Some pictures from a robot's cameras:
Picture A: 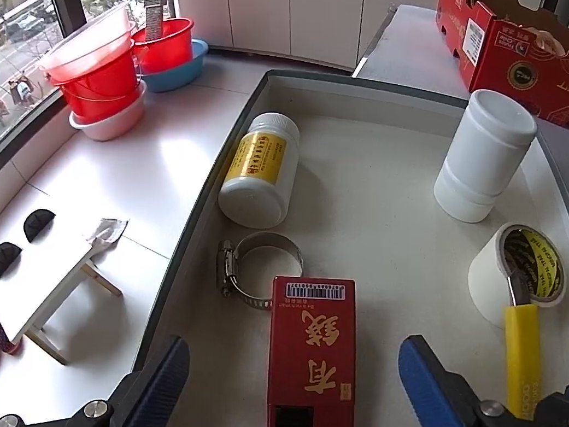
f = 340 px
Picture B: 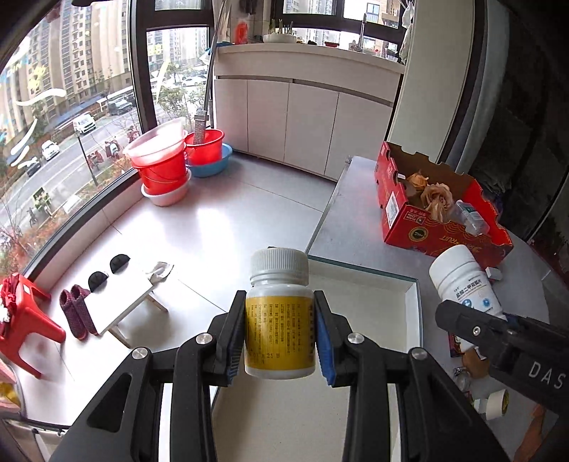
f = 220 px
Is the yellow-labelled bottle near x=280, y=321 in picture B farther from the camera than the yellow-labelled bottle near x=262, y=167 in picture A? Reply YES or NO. NO
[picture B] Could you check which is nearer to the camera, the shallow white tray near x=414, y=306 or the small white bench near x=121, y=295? shallow white tray
